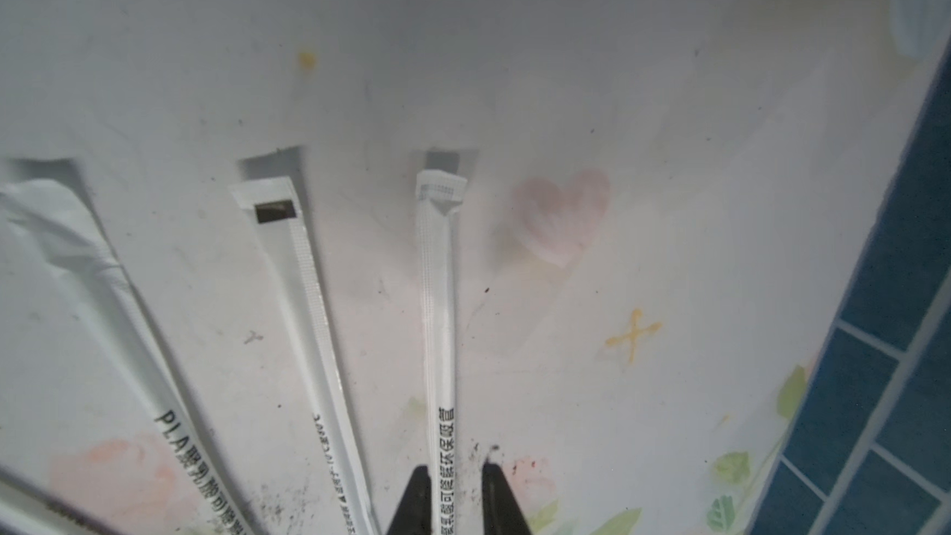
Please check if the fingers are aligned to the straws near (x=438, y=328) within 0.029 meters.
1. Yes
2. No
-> 1
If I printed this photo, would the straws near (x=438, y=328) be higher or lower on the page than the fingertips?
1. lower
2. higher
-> 2
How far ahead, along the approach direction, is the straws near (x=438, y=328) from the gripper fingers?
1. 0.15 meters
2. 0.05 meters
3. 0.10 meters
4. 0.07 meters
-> 2
